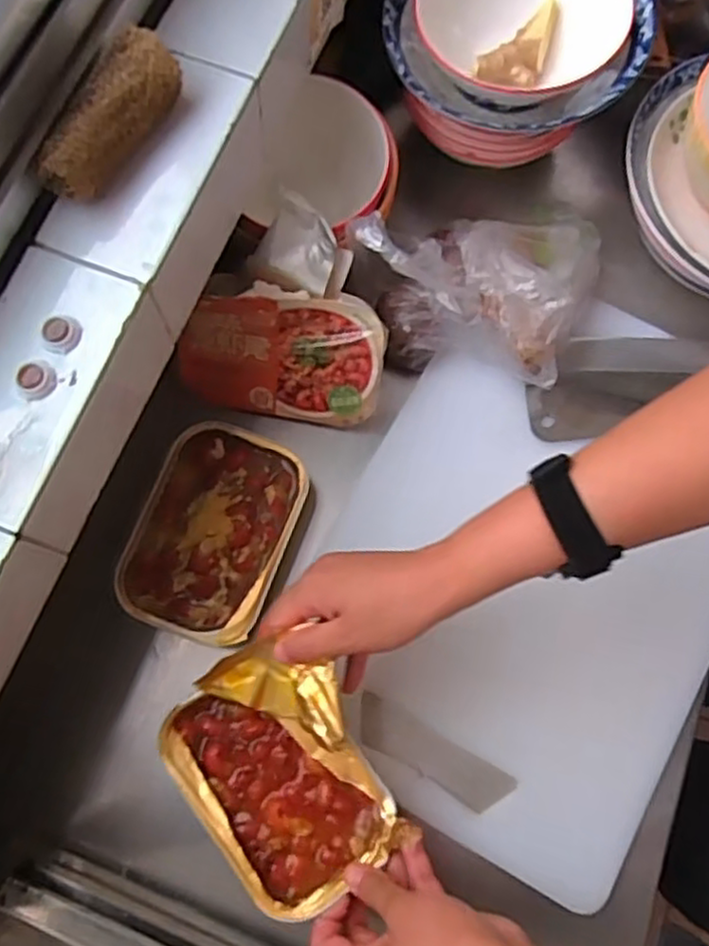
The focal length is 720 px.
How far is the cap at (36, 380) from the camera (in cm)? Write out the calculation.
Edge pixels: (15, 380), (57, 381)
Physical span ≈ 2.2 cm
Apparent span = √((57 − 15)² + (381 − 380)²) = 42 px
Distance = focal length × physical span / apparent span = 720 × 2.2 / 42 = 37.7 cm
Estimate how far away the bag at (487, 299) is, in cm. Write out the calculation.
Edge pixels: (346, 241), (599, 249)
Physical span ≈ 18.6 cm
Apparent span = √((599 − 346)² + (249 − 241)²) = 253 px
Distance = focal length × physical span / apparent span = 720 × 18.6 / 253 = 52.9 cm
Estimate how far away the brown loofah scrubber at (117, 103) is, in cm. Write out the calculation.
Edge pixels: (165, 45), (47, 188)
Physical span ≈ 10.4 cm
Apparent span = √((165 − 47)² + (188 − 45)²) = 185 px
Distance = focal length × physical span / apparent span = 720 × 10.4 / 185 = 40.5 cm
